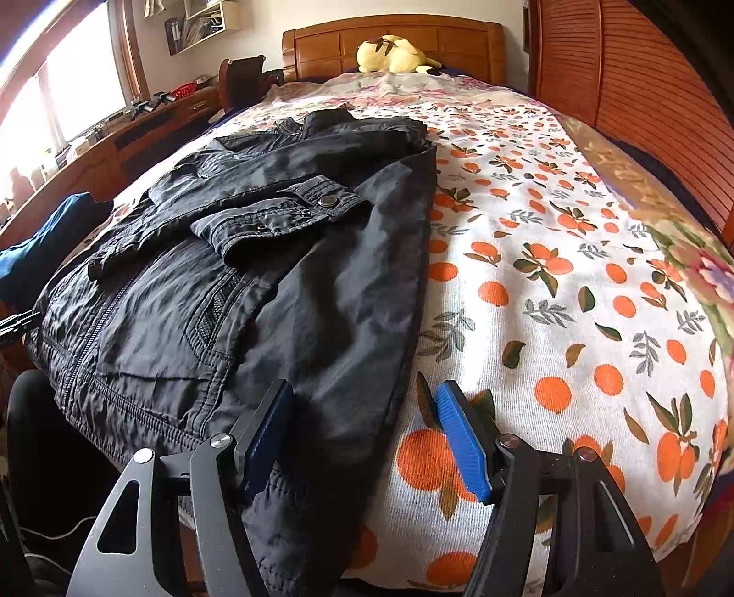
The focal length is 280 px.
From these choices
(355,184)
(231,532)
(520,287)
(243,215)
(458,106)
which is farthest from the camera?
(458,106)

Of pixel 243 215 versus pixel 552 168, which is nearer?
pixel 243 215

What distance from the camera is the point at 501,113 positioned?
513 millimetres

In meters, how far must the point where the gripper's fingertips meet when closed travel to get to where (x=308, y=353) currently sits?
0.03

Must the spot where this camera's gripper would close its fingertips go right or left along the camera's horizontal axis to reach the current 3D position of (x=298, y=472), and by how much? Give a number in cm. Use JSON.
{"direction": "left", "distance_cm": 2.7}

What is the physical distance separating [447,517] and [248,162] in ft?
1.18

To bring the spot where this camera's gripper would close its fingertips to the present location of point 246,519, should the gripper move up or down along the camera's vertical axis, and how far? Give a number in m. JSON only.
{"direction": "down", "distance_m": 0.048}

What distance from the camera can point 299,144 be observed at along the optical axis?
27.4 cm

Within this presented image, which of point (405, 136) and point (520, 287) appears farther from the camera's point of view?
point (405, 136)

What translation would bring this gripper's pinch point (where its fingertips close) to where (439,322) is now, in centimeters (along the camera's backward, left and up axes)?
(-2.1, -3.9, 3.2)

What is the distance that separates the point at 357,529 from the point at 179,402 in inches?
4.24

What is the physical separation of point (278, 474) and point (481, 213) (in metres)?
0.25

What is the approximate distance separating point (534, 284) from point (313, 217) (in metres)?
0.17

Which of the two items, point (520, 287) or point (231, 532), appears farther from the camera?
point (520, 287)

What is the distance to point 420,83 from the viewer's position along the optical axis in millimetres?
976

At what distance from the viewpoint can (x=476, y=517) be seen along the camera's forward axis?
0.08m

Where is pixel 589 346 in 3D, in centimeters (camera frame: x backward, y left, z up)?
(-12.6, -13.1, -1.8)

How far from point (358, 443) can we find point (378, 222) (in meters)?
0.16

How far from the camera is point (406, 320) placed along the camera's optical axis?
0.474 feet

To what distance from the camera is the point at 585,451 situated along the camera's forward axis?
0.06 meters

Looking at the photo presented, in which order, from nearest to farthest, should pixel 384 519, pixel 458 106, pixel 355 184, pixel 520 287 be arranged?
pixel 384 519 → pixel 520 287 → pixel 355 184 → pixel 458 106

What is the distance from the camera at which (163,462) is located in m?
0.06

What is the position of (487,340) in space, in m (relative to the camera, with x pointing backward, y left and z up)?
(-0.139, -0.065, -0.014)

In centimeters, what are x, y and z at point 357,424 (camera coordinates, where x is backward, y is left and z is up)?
(-11.0, 0.3, -4.5)

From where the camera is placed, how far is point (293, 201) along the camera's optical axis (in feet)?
0.76

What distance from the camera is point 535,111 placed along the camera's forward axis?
0.46 metres

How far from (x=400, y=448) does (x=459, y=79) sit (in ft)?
5.29
